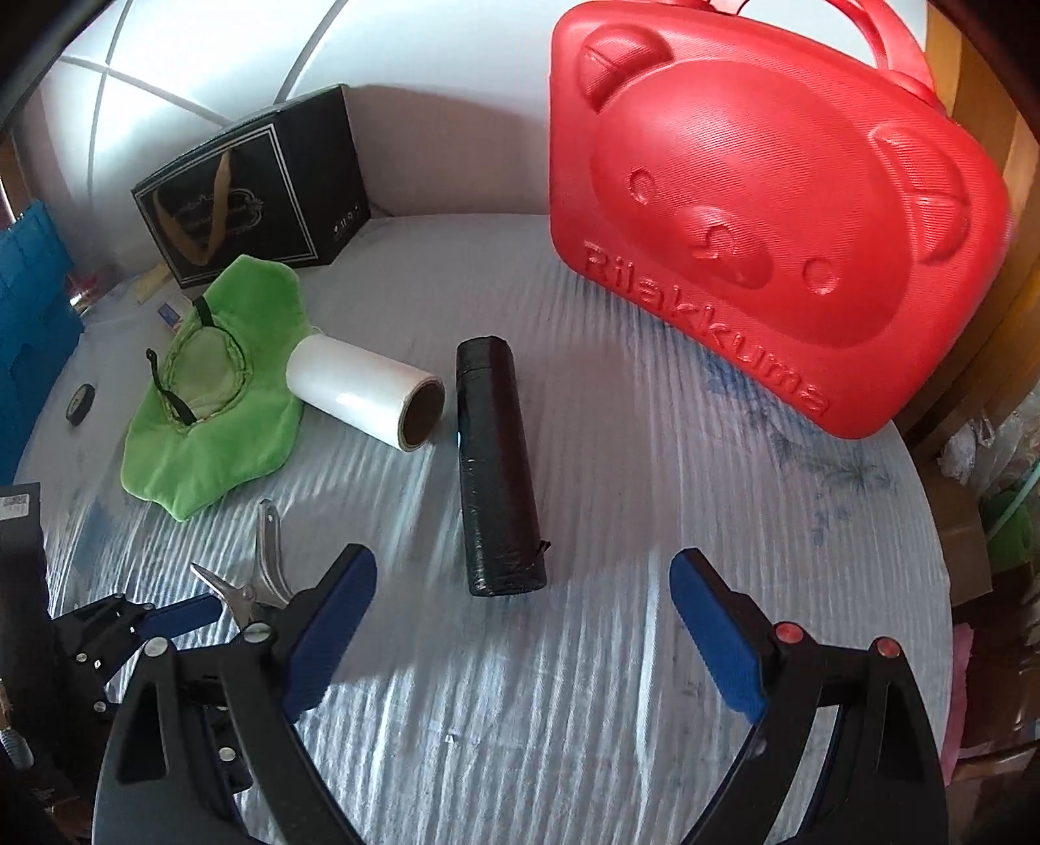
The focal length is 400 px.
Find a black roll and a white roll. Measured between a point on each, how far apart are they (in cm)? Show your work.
Black roll: pixel (494, 468), depth ~ 19.4 cm
White roll: pixel (358, 390), depth ~ 20.7 cm
Gap in the image plane ~ 8.7 cm
Depth gap = 20.7 - 19.4 = 1.3 cm
Straight-line distance = sqrt(gap in the image plane**2 + depth gap**2) = sqrt(8.7**2 + 1.3**2) = 8.8 cm
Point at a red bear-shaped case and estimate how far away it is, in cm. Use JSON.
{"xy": [767, 208], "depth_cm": 14.0}
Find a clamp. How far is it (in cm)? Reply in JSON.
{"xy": [267, 559], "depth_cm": 19.0}
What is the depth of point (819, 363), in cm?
18.1
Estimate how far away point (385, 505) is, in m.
0.213
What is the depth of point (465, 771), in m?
0.139
